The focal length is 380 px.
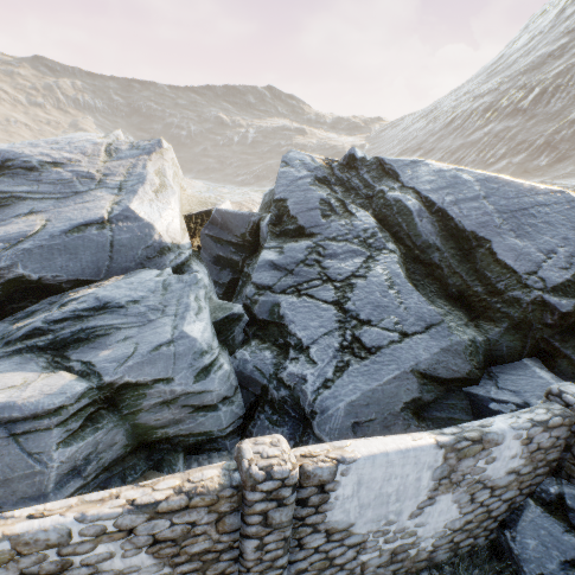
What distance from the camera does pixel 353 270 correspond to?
34.6ft

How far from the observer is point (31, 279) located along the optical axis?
10.9m

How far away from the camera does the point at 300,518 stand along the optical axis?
5.13m

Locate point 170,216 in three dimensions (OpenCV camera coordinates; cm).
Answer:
(-428, -256, 1399)

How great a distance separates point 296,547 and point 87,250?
10.2m

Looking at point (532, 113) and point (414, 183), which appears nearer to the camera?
point (414, 183)

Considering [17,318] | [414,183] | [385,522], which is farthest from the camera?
[414,183]

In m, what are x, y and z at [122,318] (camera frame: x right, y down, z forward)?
(-4.08, 0.78, 9.38)

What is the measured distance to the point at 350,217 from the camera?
1229 cm

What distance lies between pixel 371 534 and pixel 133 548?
3.56 meters

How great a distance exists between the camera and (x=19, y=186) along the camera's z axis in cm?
1407

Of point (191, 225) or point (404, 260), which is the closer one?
point (404, 260)

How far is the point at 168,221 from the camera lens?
13780 millimetres

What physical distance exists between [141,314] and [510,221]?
1031 cm

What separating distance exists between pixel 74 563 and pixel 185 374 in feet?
14.1

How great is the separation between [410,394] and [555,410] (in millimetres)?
2595

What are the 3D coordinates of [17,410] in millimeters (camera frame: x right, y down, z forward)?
(-4881, 2239, 6777)

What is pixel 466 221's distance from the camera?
434 inches

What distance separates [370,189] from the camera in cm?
1360

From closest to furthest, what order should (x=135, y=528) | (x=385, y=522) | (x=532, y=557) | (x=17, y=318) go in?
(x=135, y=528) → (x=385, y=522) → (x=532, y=557) → (x=17, y=318)

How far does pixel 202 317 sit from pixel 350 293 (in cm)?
384

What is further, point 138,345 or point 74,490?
point 138,345

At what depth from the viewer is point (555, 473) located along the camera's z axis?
704cm
